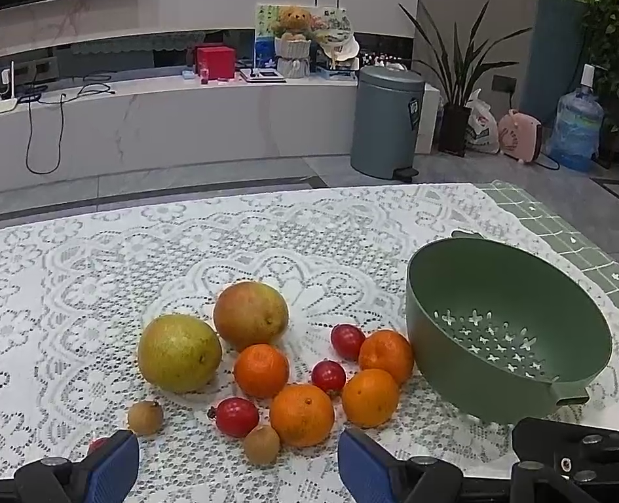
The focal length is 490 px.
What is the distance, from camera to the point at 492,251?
48.2cm

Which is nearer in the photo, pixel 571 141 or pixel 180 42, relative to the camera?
pixel 180 42

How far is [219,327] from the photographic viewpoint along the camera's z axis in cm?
40.8

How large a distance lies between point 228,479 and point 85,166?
5.388 feet

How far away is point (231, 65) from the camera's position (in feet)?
5.99

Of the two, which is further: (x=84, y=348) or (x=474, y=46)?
(x=474, y=46)

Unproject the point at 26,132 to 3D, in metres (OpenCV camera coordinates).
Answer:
(-0.996, -0.467, 1.524)

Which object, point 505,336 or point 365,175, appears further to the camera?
point 365,175

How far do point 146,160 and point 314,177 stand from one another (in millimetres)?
636

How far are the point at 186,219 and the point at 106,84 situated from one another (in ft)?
4.70

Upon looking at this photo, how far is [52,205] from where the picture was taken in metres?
1.52

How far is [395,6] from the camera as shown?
2.03m

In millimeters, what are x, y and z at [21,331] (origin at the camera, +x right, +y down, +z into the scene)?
(-283, 73, 417)

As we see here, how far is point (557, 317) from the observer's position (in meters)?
0.45

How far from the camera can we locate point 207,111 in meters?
1.76

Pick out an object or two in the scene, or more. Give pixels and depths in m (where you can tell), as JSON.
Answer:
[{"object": "yellow-green pear", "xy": [179, 352], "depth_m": 0.346}, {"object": "grey bin", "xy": [387, 122], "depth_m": 1.781}, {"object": "reddish pear", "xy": [249, 315], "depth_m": 0.397}, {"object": "green colander bowl", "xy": [507, 331], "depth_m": 0.484}, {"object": "white lace cloth", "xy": [6, 344]}]

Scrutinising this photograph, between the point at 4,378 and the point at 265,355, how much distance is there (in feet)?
0.78

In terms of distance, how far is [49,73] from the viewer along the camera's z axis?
1.67 meters
